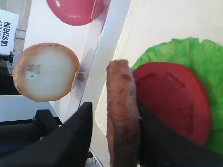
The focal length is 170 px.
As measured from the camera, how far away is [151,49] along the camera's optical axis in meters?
0.154

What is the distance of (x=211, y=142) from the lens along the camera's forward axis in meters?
0.116

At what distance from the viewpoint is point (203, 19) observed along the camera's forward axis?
0.143m

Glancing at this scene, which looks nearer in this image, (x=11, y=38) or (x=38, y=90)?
(x=38, y=90)

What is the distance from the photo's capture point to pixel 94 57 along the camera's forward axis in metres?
0.225

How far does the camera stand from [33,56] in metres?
0.231

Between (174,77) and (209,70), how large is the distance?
0.076ft

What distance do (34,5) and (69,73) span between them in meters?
0.374

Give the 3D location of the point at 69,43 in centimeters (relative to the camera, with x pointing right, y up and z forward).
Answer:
(-8.6, 7.0, 34.0)

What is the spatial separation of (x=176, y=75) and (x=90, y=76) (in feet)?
0.439

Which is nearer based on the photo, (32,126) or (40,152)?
(40,152)

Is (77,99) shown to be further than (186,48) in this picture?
Yes

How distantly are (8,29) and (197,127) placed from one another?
2905 mm

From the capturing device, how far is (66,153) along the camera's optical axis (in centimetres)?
6.0

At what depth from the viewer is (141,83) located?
150 mm

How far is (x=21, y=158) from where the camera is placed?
56mm

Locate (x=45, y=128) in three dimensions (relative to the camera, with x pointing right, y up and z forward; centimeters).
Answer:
(-14.9, -11.2, 38.0)

